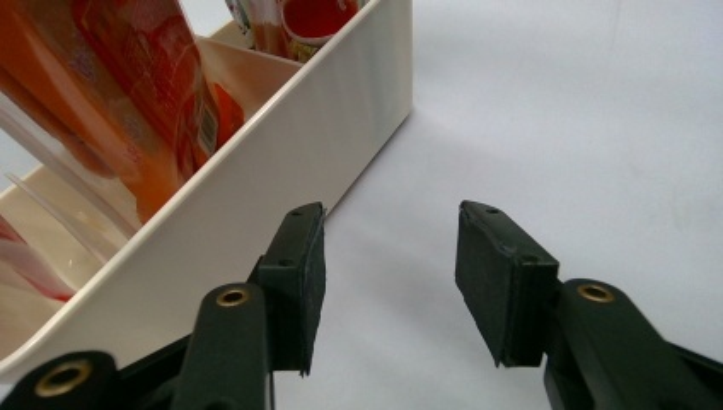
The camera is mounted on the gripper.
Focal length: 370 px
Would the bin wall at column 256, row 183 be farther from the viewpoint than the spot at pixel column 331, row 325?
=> no
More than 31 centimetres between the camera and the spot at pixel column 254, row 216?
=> no
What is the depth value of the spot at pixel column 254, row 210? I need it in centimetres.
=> roughly 14.5 centimetres
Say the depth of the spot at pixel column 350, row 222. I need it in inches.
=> roughly 8.0 inches
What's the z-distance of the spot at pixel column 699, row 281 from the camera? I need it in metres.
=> roughly 0.156 metres
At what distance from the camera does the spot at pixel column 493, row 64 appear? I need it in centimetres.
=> roughly 25.5 centimetres
